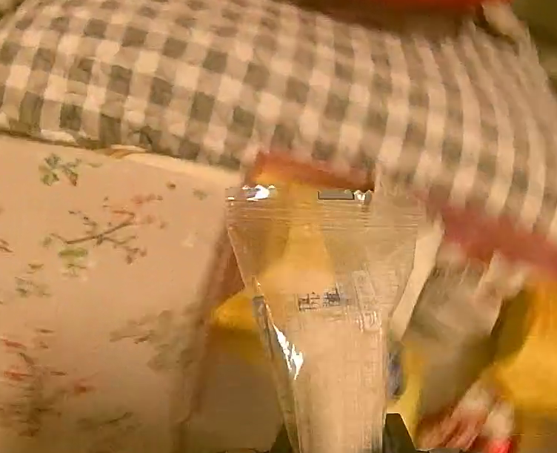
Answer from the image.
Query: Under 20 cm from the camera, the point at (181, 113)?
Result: No.
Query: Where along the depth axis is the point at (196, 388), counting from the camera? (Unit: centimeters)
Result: It's about 26.2 cm away.
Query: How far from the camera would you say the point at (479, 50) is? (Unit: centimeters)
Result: Its depth is about 53.9 cm.
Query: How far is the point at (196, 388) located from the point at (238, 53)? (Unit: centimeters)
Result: Straight line: 23.5 cm.
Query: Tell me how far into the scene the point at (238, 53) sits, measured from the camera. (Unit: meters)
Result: I'd estimate 0.382 m.
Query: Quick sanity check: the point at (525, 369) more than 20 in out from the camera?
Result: No.
